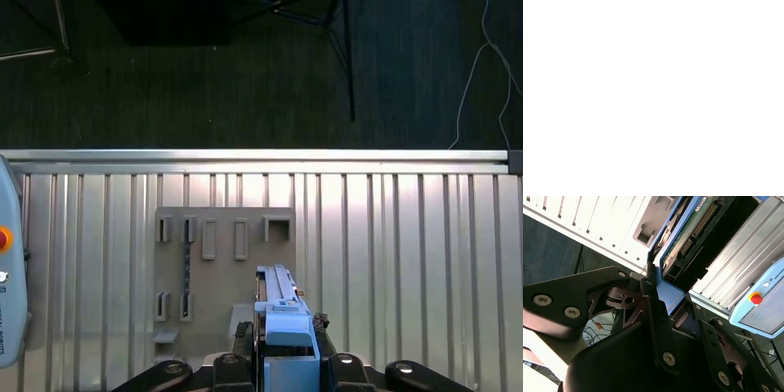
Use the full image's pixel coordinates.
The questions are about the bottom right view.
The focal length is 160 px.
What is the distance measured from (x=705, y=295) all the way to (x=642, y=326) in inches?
19.60

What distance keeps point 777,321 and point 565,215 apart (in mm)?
748

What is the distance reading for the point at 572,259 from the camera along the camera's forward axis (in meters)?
1.36

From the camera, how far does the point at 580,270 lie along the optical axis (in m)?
1.28

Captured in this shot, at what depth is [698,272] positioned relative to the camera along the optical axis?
0.12m

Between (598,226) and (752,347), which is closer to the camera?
(598,226)

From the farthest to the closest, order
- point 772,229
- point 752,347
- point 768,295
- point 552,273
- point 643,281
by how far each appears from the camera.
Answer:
point 752,347, point 552,273, point 768,295, point 772,229, point 643,281

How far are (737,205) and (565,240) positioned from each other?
4.724 feet

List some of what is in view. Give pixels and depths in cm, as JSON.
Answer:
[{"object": "disk", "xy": [692, 234], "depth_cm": 11.5}]

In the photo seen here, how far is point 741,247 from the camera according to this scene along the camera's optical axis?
17.91 inches

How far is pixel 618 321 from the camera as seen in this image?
4.109ft

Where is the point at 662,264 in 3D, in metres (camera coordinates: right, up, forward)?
(0.009, 0.026, 0.147)

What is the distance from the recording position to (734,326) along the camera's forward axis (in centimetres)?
162.2

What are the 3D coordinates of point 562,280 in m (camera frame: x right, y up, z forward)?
(-0.046, 0.007, 0.081)

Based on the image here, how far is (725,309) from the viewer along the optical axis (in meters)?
0.57

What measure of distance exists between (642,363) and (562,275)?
1611 millimetres

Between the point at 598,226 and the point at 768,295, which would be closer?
the point at 598,226

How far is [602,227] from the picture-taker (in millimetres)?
443
